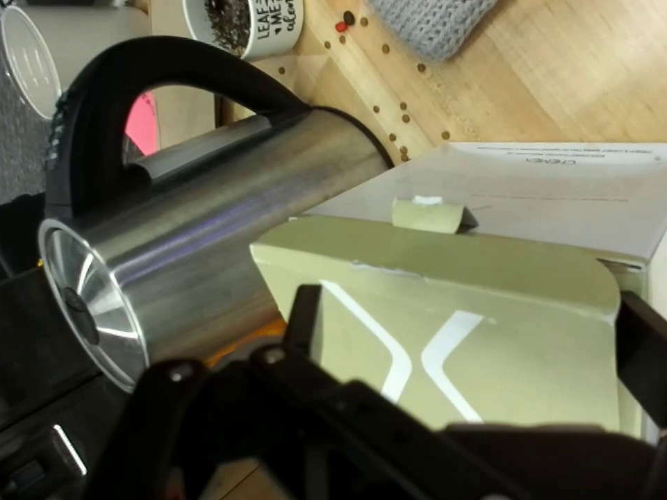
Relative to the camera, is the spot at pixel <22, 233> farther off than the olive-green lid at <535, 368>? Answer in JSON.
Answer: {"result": true}
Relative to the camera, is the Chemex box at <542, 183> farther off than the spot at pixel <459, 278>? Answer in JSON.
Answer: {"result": true}
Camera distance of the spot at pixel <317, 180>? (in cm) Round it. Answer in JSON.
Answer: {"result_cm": 36}
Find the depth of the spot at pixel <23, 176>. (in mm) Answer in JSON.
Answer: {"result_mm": 3981}
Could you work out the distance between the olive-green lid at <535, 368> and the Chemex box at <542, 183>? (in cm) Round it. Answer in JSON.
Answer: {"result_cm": 11}
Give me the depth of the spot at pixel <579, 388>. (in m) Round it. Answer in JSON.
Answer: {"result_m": 0.16}
